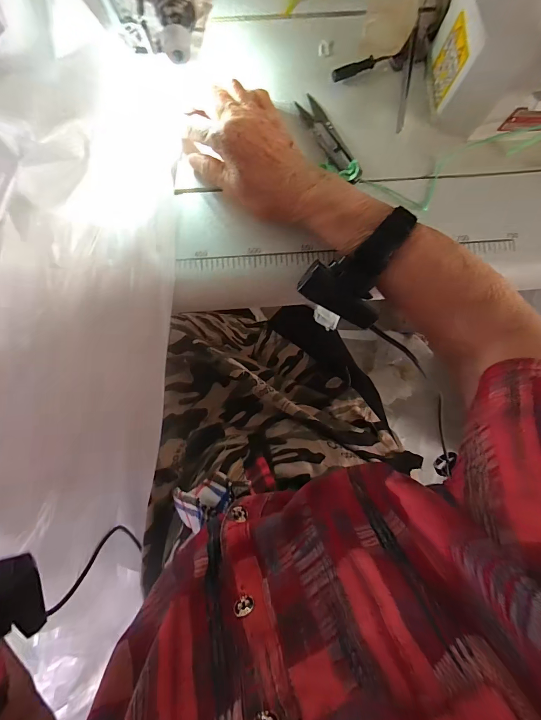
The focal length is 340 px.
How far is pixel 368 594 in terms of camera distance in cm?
20.4

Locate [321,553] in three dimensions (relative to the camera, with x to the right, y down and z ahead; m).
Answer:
(0.037, 0.139, 0.242)

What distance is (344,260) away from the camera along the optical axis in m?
0.269

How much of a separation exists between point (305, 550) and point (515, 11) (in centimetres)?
40.1

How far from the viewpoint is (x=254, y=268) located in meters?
0.318

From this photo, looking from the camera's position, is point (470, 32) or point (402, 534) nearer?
point (402, 534)

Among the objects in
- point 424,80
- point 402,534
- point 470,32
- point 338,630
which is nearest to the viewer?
point 338,630

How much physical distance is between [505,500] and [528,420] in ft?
0.173

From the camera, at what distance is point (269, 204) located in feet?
0.952

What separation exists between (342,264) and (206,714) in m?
0.303

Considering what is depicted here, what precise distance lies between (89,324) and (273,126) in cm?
23.4

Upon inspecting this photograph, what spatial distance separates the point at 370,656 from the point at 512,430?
15.6 centimetres

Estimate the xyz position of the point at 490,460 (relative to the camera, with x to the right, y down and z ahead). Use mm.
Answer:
(142, 65, 217)

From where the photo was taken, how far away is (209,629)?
22.8cm

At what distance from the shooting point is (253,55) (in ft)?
1.083

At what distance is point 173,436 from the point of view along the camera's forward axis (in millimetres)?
470

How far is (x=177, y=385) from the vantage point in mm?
498

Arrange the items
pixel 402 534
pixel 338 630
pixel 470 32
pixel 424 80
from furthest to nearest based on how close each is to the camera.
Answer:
pixel 424 80, pixel 470 32, pixel 402 534, pixel 338 630

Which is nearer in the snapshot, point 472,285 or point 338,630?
point 338,630

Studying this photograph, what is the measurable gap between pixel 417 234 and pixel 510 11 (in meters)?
0.150

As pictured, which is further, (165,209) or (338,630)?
(165,209)

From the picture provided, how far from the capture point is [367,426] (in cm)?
45.5

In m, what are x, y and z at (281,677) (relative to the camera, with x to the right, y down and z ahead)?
(0.006, 0.176, 0.187)
